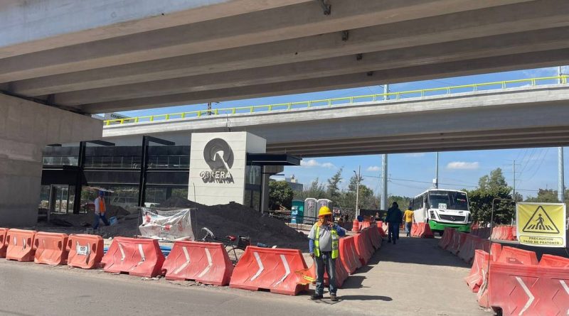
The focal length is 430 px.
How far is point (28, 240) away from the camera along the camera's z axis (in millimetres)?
11391

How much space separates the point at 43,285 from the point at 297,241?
10751 mm

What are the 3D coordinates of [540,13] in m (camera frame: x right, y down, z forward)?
(6.11, -3.45, 10.23)

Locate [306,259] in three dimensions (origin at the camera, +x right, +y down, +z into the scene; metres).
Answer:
(0.70, 3.19, 13.45)

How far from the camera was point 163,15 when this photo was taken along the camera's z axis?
10.8 metres

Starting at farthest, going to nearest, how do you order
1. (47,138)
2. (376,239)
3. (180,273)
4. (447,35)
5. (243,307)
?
(47,138), (376,239), (447,35), (180,273), (243,307)

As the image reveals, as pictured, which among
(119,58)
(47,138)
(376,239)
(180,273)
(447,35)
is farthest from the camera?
(47,138)

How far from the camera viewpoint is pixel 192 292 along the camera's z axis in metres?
8.36

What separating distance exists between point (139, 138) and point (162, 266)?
32740 millimetres

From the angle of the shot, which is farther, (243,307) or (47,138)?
(47,138)

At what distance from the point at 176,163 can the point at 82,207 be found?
27.2ft

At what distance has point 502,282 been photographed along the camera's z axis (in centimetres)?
710

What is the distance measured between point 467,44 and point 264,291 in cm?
924

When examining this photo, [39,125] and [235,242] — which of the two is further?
[39,125]

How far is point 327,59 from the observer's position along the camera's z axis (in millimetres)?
14484

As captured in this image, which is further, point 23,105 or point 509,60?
point 23,105

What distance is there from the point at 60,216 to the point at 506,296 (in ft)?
79.4

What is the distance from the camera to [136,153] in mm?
31859

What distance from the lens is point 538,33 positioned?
11758 mm

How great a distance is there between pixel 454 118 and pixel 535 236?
66.8 feet

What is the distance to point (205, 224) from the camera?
673 inches

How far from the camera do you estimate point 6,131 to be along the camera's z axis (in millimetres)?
18922

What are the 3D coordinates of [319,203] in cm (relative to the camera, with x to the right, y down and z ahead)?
(330, 427, 4022)
